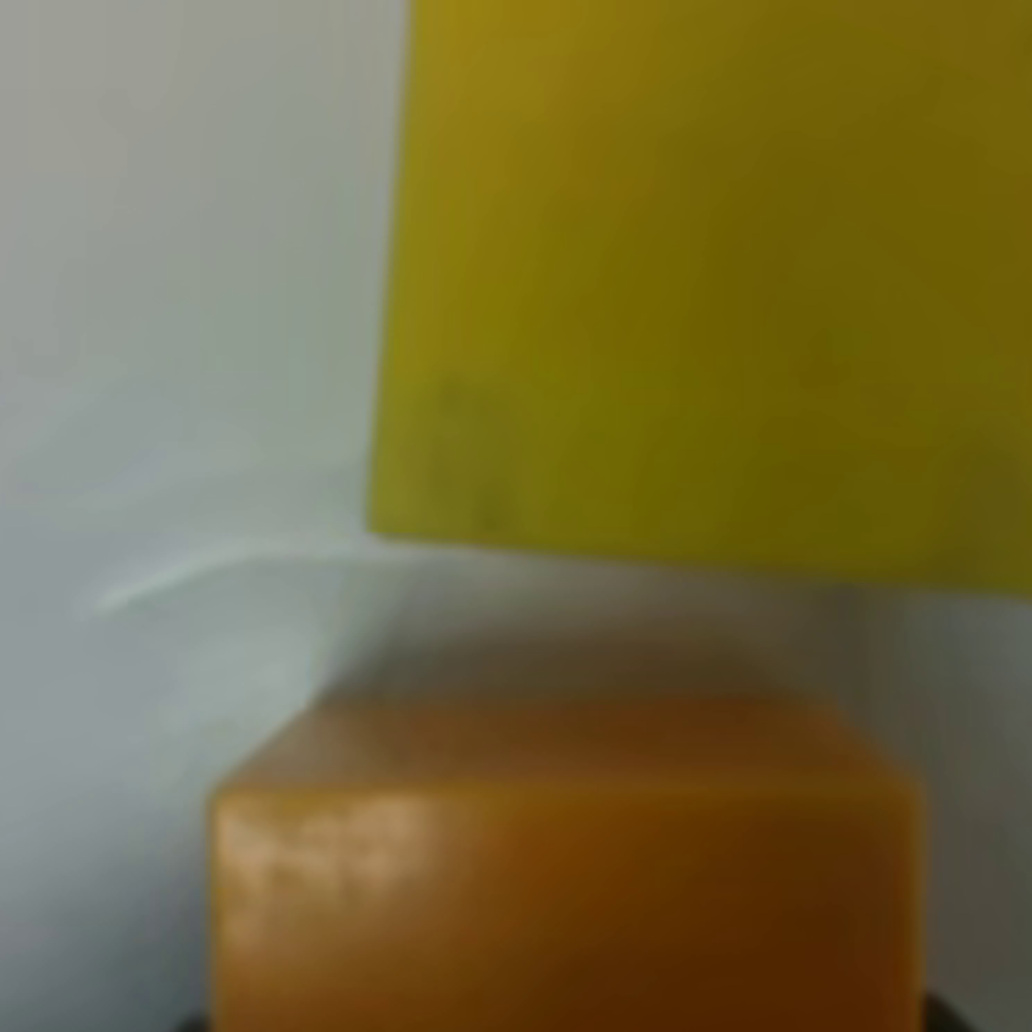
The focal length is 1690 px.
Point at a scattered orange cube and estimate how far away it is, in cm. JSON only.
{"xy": [567, 1002], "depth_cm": 9.9}
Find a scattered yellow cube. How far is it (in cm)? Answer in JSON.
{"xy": [775, 278], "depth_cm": 9.2}
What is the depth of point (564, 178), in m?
0.09
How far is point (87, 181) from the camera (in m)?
0.13
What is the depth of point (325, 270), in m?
0.13
